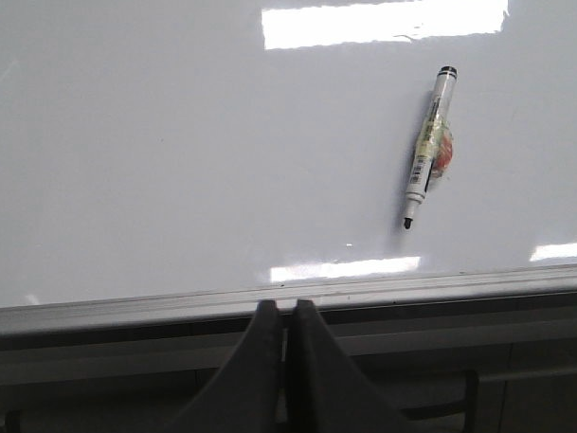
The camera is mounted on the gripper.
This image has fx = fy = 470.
Prompt: What's the camera depth reading for point 204,316? Tell me briefly.
Response: About 33.2 centimetres from the camera.

Prompt: Is the separation between the marker located at 427,149 and the camera under 20 centimetres? Reply YES or NO.
Response: NO

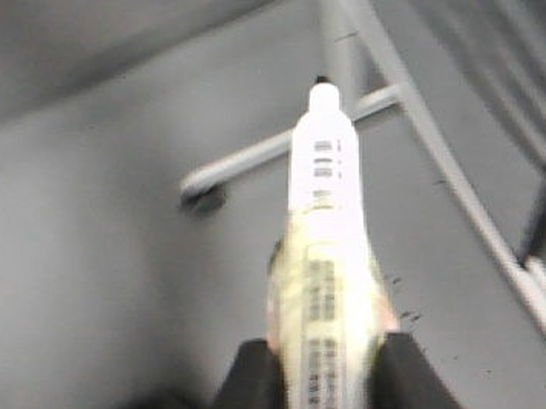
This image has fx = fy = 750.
Prompt: What's the camera depth reading for the white marker located at 325,193? Tell me briefly.
Response: About 13.0 centimetres from the camera.

Prompt: Is the separation between point 368,348 and the camera under 5 centimetres? Reply YES or NO.
Response: NO

